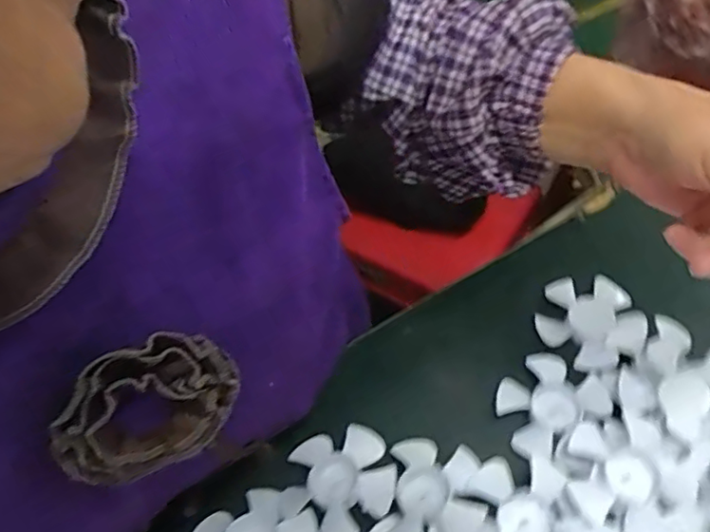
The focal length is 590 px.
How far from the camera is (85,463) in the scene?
238 millimetres

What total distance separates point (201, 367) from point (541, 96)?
235 mm

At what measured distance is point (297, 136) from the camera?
0.790ft

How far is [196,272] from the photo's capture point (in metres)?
0.24

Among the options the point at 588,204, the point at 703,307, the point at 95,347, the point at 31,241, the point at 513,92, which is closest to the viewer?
the point at 31,241

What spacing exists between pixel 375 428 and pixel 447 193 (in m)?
0.17

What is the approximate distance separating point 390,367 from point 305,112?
225mm

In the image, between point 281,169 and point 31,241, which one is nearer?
point 31,241

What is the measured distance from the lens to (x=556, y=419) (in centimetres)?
37.5

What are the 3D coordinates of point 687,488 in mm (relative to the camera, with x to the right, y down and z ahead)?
(190, 127, 339)

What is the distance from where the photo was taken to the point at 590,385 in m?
0.39

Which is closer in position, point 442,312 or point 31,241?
point 31,241

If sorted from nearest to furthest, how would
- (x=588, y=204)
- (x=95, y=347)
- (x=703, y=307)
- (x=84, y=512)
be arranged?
1. (x=95, y=347)
2. (x=84, y=512)
3. (x=703, y=307)
4. (x=588, y=204)

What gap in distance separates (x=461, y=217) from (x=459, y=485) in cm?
54.4

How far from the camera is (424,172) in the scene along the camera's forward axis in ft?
1.39

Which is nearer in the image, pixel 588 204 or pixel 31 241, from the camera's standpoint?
pixel 31 241

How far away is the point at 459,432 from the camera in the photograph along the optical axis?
38.2 cm

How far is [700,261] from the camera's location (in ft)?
0.94

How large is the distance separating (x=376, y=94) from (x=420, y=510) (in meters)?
0.26

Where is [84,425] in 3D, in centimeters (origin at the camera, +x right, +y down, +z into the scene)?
(-10.3, 6.1, 22.6)

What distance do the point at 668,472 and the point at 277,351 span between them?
241mm

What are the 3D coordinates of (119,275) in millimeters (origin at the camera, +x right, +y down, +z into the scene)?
(-89, 4, 224)

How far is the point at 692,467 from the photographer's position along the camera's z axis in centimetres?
34.2
